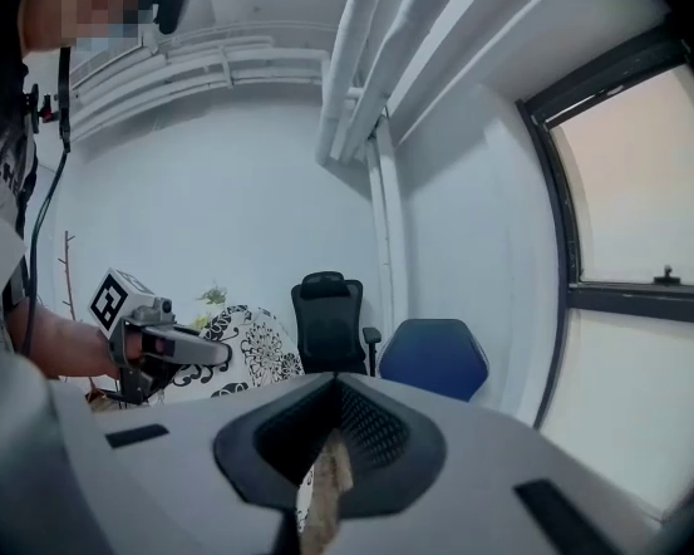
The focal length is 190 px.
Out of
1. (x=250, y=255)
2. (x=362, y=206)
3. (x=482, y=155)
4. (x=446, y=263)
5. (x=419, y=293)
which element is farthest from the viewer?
(x=362, y=206)

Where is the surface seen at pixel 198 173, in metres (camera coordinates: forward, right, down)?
(1.235, -1.240, -0.901)

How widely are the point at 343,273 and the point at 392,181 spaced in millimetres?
793

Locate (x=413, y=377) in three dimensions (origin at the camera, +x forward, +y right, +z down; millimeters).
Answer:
(771, 303, 442)

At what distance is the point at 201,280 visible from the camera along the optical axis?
1282 millimetres

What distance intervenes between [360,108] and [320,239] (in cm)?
95.7

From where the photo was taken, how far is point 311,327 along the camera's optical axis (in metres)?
1.314

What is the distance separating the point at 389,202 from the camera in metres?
1.061

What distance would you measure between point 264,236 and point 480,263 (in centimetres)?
142.1

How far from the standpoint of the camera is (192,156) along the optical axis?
120.5cm

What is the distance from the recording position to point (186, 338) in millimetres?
161

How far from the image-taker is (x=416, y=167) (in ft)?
3.638

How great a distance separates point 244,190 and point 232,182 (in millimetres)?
126

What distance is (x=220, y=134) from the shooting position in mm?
1255

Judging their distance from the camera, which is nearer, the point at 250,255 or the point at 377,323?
the point at 250,255

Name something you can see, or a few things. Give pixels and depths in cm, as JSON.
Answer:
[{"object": "blue chair", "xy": [436, 358], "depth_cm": 74.1}, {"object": "cushion", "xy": [254, 342], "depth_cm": 21.1}]

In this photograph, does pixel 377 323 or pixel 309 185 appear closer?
pixel 309 185

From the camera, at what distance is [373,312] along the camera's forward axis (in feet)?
5.369
